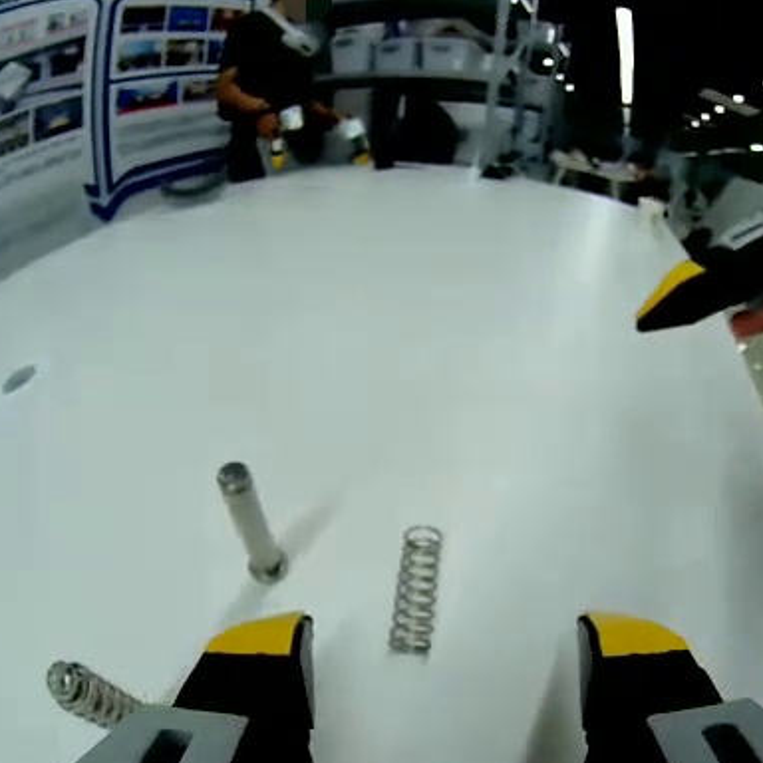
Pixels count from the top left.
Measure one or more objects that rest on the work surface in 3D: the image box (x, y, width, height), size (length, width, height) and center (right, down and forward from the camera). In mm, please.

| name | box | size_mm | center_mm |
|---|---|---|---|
| metal pin | [217, 463, 71, 119] | [12, 10, 58] | [-47, 53, 141] |

